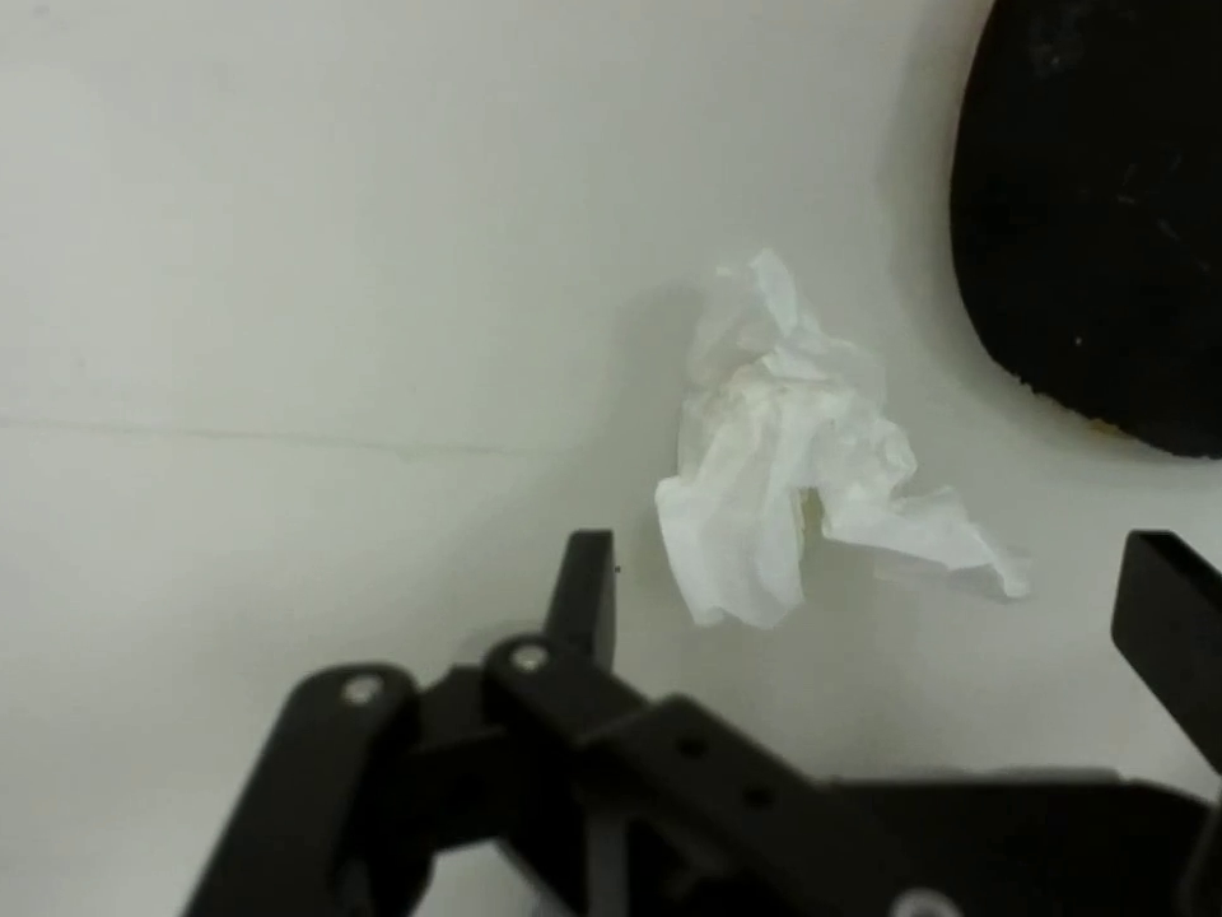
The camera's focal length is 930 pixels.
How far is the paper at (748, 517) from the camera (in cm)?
20.2
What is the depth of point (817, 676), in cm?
27.3
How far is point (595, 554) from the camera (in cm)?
14.5
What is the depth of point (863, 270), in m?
0.218
